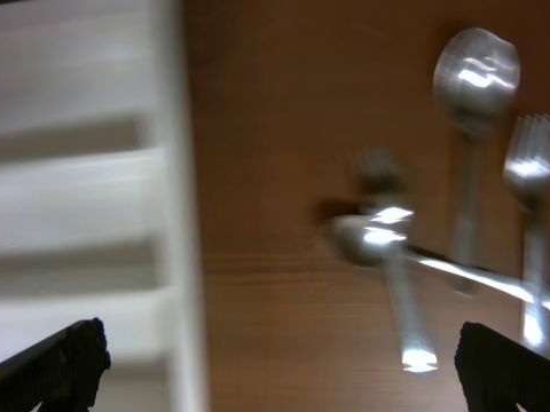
which way sideways does the fork @ [531, 172] need to go in the picture to line up with the gripper?
Answer:
Left
Down or up: in the picture, where is the large spoon @ [472, 79] compared with the fork @ [531, 172]?
Answer:
Up
If the gripper heads right from where it is now, is it moving away from the large spoon @ [472, 79]?
Answer:
No
